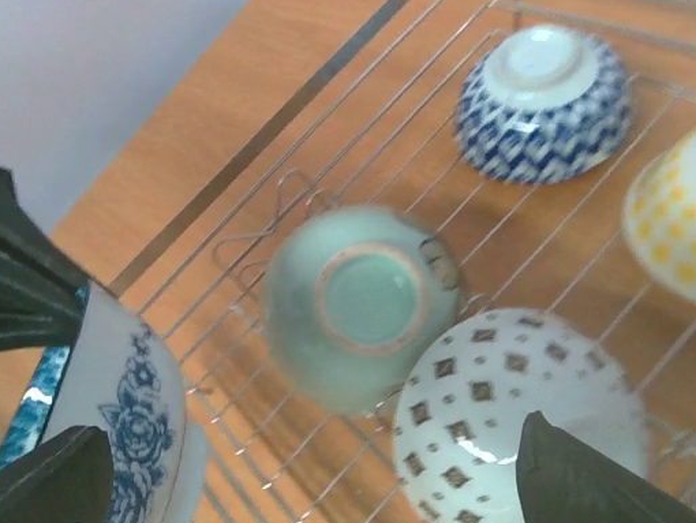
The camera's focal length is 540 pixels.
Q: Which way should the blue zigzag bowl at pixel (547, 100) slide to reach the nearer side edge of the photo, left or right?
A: right
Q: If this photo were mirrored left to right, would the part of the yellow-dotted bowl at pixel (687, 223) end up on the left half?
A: yes
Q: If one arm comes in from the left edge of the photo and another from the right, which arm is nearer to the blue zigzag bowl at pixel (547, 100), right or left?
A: right
